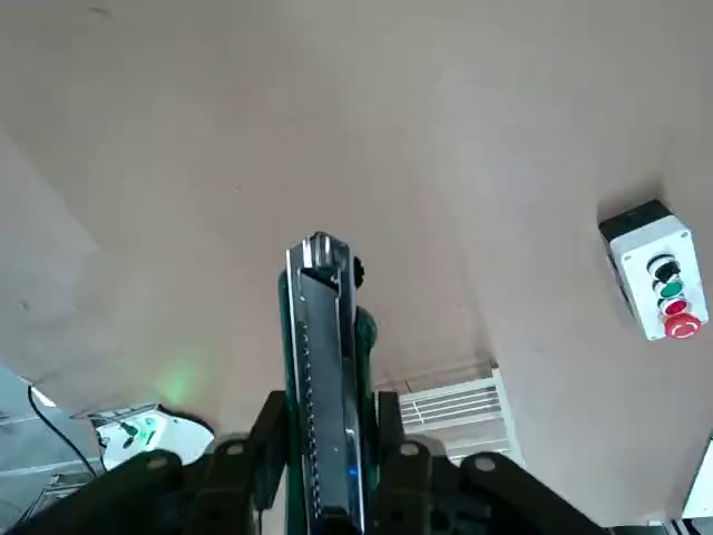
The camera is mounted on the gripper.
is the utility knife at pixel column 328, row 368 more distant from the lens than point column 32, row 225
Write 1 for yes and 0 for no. 0
